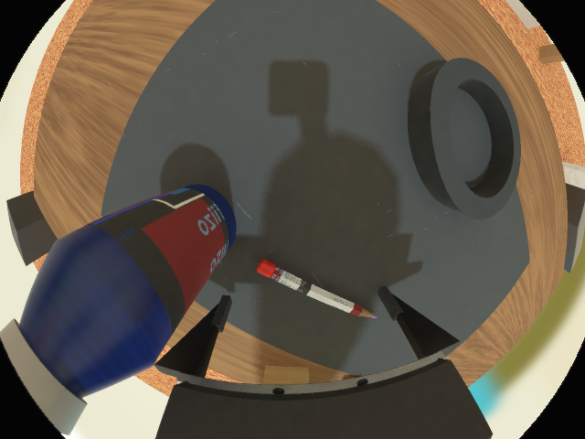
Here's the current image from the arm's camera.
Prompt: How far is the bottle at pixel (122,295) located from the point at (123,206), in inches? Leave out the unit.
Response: 5.1

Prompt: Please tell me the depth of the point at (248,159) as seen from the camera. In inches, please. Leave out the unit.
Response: 4.1

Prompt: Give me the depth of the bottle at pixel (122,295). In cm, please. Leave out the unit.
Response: 3.2

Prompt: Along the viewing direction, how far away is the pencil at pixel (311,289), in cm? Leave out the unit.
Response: 12.1

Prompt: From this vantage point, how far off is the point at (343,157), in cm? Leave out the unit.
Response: 10.3

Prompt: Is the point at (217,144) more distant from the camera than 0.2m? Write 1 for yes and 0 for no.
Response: 0

